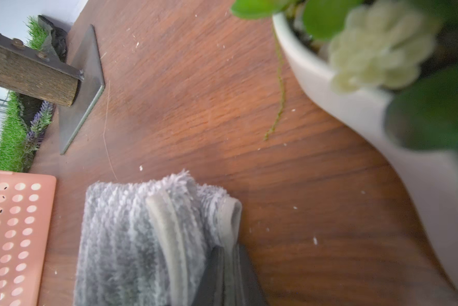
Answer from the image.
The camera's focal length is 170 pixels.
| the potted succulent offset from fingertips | Right by 3.0 cm, up by 8.7 cm, back by 1.6 cm |
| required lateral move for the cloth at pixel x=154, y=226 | Left |
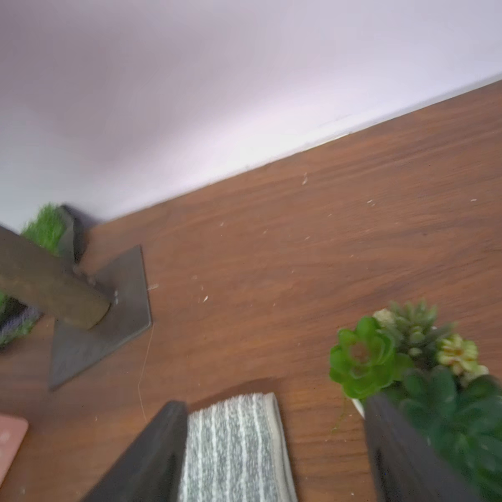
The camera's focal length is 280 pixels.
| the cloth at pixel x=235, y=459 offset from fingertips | Left by 2.4 cm, down by 16.1 cm, forward by 7.5 cm |
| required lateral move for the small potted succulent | Right |
